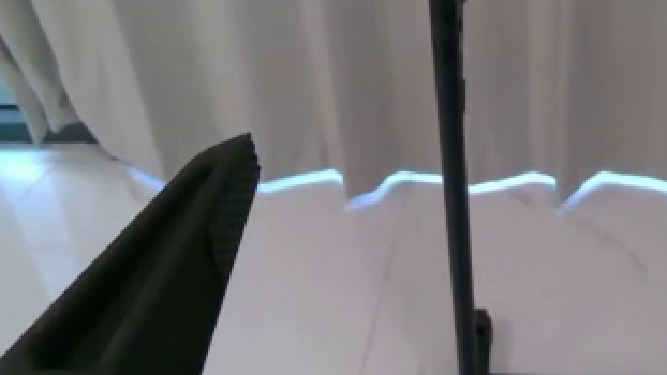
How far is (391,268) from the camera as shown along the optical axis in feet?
4.031

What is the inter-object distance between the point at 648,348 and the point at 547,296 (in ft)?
0.604

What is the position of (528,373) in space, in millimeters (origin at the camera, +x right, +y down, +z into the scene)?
(287, 276, 991)

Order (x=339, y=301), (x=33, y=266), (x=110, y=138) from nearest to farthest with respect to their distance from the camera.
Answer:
(x=339, y=301) < (x=33, y=266) < (x=110, y=138)

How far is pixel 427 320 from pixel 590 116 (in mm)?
497

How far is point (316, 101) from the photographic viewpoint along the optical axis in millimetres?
1393

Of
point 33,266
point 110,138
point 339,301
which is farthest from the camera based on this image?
point 110,138

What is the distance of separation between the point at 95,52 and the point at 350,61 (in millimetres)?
528

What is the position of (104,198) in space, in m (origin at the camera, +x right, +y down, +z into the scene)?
(-0.457, 0.022, 1.539)

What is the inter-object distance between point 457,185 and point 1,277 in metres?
1.029

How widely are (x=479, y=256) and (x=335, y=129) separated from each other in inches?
14.44

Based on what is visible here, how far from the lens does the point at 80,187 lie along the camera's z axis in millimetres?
1581

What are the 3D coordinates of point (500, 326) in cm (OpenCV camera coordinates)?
(26.7, 22.3, 107.7)

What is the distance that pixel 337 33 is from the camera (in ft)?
4.143

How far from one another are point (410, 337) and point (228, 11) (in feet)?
2.213

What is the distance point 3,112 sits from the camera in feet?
5.760

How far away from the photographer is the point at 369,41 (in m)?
1.290

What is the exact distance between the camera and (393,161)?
1.420m

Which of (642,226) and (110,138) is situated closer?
(642,226)

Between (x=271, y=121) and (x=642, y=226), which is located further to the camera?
(x=271, y=121)

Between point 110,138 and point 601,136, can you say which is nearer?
point 601,136

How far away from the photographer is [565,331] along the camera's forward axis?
1.044 m

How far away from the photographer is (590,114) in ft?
4.085
